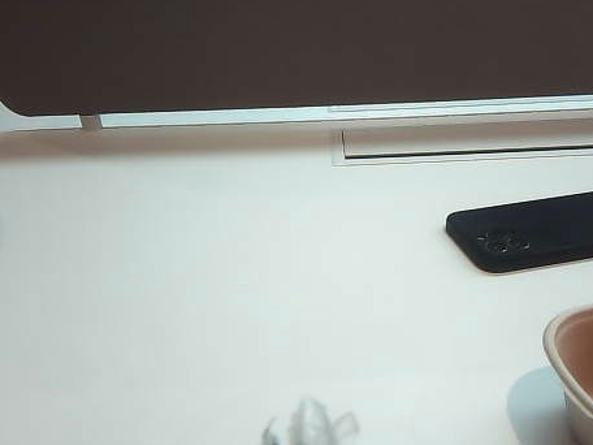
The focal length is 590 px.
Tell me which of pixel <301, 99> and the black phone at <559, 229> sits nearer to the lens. The black phone at <559, 229>
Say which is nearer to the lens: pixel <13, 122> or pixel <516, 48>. Pixel <516, 48>
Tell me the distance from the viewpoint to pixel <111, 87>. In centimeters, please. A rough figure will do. 73 centimeters
